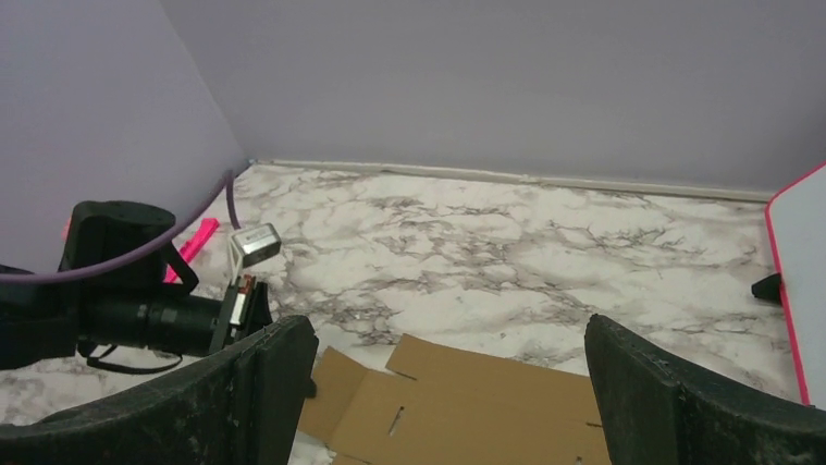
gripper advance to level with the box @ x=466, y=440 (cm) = 7.5
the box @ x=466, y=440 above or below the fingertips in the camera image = below
